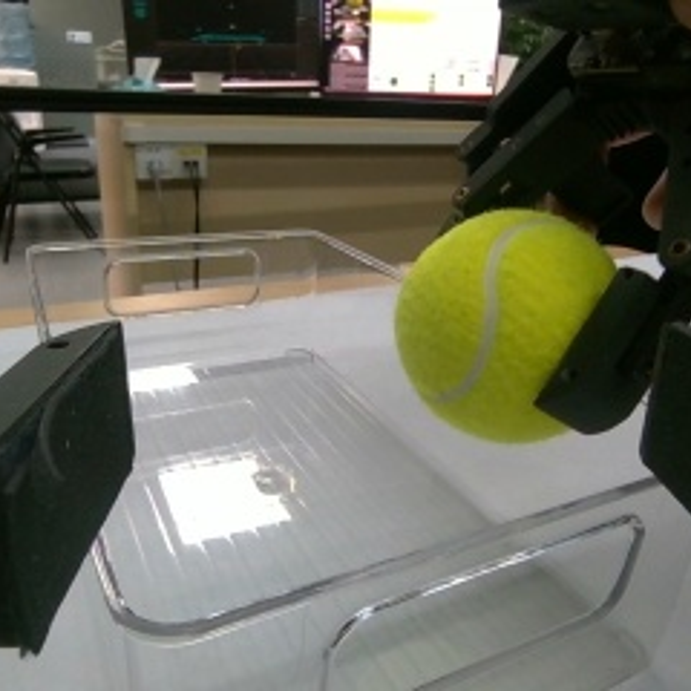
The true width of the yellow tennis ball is 4.7 cm.
